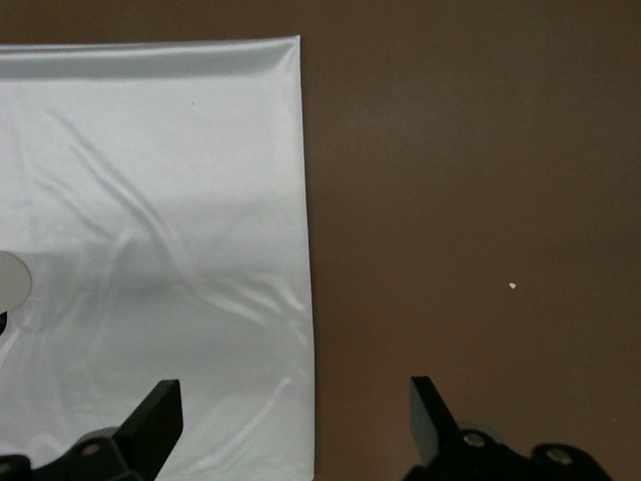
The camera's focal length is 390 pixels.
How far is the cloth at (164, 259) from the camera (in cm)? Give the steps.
True span ≈ 42.5 cm
Opposite edges: (21, 259), (307, 259)
Apparent span = 307 - 21 = 286 px
Distance from the camera = focal length · true span / apparent span = 390 · 42.5 / 286 = 58.0 cm
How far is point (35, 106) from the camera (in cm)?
52.5
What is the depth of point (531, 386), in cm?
61.0
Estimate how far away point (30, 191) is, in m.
0.549
